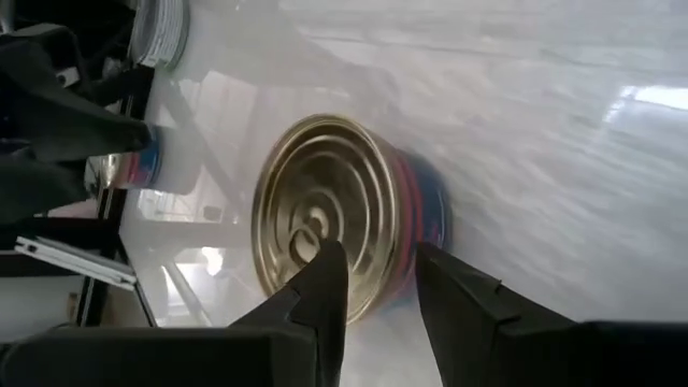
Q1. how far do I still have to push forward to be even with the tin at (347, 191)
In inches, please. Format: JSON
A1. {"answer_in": 1.4}

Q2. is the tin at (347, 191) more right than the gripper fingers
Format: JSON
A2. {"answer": false}

